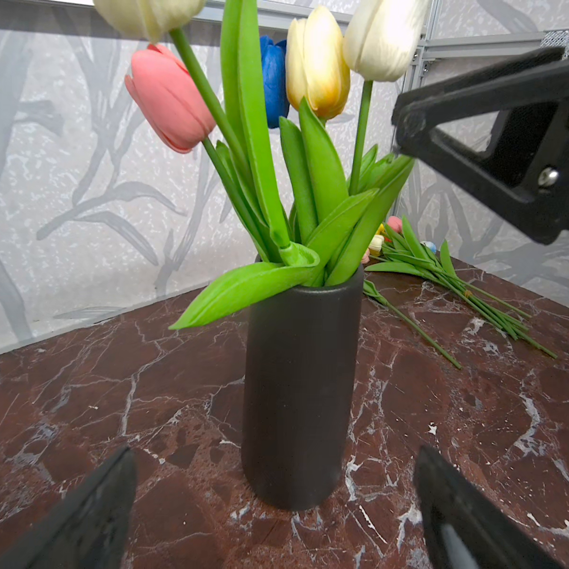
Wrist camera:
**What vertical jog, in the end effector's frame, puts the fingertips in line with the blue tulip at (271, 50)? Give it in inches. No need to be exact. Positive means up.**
+5

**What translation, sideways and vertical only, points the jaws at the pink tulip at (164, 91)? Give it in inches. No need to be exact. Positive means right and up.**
(-2, +4)

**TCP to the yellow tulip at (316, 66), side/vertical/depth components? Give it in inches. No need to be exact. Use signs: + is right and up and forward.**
(+1, +4, +5)

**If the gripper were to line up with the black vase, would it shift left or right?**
right

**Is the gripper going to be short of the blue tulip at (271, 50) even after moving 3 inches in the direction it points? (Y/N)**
Y

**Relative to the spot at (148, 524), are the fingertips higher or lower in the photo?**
higher

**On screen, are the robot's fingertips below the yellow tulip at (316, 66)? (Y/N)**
Y

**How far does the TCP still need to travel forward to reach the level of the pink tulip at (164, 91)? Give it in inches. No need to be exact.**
5

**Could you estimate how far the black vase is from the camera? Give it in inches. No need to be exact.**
8

